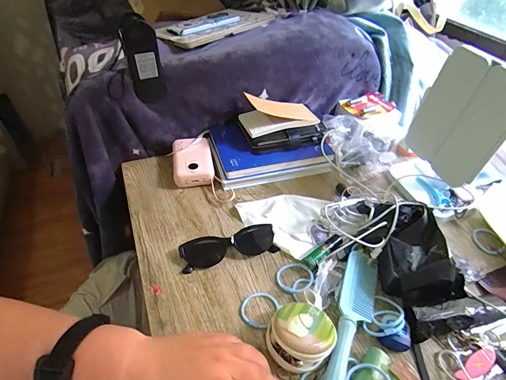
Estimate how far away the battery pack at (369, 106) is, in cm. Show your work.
Edges: (336, 112), (395, 105)
Actual size ≈ 13.4 cm
Size in pixels = sqrt((395 - 336)^2 + (112 - 105)^2) = 59 px
Focal length ≈ 320 px
Depth = focal length * actual size / size in pixels = 320 * 13.4 / 59 = 72.7 cm
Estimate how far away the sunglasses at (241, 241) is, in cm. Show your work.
Edges: (180, 257), (274, 234)
Actual size ≈ 14.1 cm
Size in pixels = sqrt((274 - 180)^2 + (257 - 234)^2) = 97 px
Depth = focal length * actual size / size in pixels = 320 * 14.1 / 97 = 46.5 cm
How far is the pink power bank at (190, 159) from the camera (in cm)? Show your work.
Edges: (193, 138), (193, 186)
Actual size ≈ 8.8 cm
Size in pixels = 186 - 138 = 48 px
Depth = focal length * actual size / size in pixels = 320 * 8.8 / 48 = 58.7 cm
